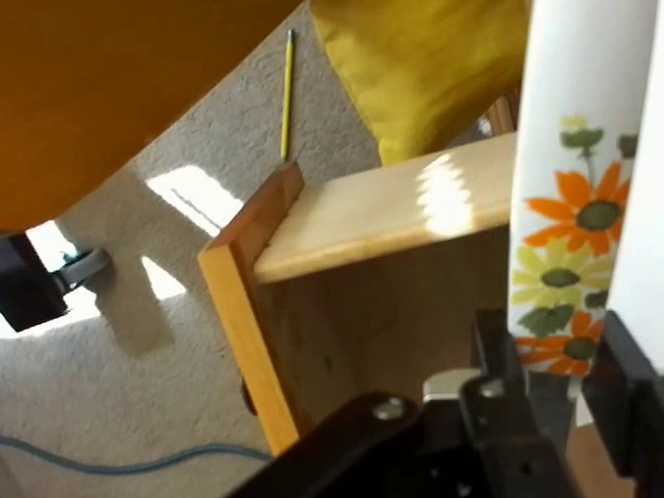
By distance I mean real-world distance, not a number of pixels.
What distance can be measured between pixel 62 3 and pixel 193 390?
0.882 metres

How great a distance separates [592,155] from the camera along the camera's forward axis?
0.120m

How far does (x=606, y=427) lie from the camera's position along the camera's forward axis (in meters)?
0.144

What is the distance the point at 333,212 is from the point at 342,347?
0.304 ft

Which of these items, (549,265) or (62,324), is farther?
(62,324)

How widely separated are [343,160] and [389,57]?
0.496 m

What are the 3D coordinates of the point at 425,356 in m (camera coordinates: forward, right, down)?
(0.387, 0.051, 0.059)

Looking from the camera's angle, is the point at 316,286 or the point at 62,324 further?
the point at 62,324

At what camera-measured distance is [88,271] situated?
0.996 meters

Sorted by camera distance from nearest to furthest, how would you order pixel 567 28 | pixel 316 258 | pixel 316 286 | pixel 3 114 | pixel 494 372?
pixel 567 28 → pixel 494 372 → pixel 3 114 → pixel 316 258 → pixel 316 286

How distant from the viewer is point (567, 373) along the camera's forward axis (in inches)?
5.89

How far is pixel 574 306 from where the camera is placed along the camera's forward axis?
138 mm

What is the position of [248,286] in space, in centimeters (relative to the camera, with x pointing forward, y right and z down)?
(25.6, -2.8, 1.3)

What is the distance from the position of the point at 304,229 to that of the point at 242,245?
0.038 m

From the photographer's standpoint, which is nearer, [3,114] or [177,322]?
[3,114]

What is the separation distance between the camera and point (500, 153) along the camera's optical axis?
33.6 cm

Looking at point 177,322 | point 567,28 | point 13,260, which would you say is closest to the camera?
point 567,28

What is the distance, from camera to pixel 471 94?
447 millimetres

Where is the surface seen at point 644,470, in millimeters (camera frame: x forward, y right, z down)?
(124, 57, 40)

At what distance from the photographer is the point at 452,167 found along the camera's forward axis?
0.330m

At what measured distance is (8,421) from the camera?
1.118 meters

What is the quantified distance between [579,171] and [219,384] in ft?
3.244

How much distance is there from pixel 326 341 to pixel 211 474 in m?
0.847
